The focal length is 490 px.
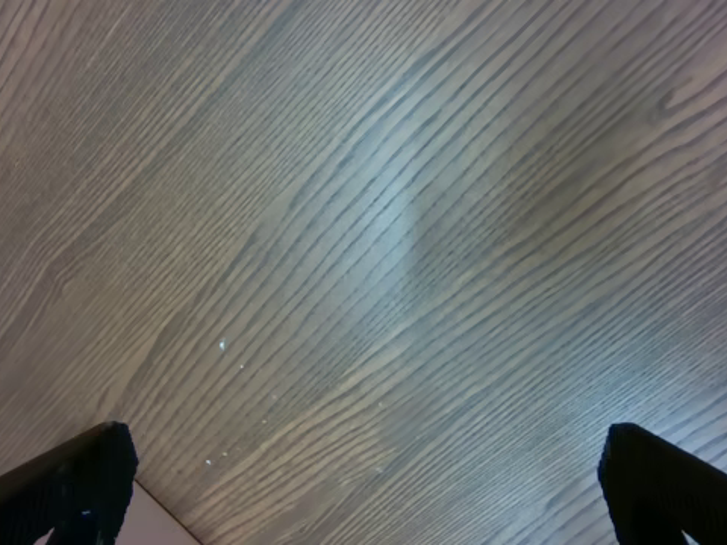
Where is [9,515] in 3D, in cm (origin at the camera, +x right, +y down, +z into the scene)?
(-4.7, 3.2, 6.4)

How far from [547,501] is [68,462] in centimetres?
35.4

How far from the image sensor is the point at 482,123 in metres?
0.307

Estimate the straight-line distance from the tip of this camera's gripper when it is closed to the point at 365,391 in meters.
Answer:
0.271

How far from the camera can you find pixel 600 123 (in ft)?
0.965

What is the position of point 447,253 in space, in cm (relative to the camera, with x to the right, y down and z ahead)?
(5.6, -1.3, 32.8)

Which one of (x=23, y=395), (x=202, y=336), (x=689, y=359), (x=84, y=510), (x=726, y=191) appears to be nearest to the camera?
(x=84, y=510)

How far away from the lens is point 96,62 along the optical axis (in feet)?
1.140

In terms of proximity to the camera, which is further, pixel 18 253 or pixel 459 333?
pixel 18 253

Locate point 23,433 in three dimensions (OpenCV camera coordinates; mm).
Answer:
(-303, 144, 433)

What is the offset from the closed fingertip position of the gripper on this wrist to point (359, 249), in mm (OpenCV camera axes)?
(-2, -51, 244)

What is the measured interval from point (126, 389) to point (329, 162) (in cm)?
25.2

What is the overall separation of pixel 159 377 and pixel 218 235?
131 millimetres

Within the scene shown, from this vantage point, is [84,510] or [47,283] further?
[47,283]

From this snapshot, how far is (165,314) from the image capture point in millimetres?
379

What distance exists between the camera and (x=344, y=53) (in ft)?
1.031

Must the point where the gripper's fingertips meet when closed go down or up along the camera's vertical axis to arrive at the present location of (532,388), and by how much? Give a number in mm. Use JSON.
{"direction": "down", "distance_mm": 45}

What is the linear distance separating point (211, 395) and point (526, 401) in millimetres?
237

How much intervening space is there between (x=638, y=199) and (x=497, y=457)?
0.651 ft

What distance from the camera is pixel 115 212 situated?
1.212 feet

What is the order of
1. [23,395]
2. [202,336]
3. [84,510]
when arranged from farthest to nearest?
[23,395] → [202,336] → [84,510]

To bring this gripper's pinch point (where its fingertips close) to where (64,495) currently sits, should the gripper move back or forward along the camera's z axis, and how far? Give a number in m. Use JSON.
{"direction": "back", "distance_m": 0.020}

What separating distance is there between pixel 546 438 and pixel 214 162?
302 mm

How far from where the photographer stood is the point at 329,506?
0.387 metres

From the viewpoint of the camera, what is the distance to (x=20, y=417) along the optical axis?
0.430m

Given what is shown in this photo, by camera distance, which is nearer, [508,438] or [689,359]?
[689,359]

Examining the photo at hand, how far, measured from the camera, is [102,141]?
36.0 cm
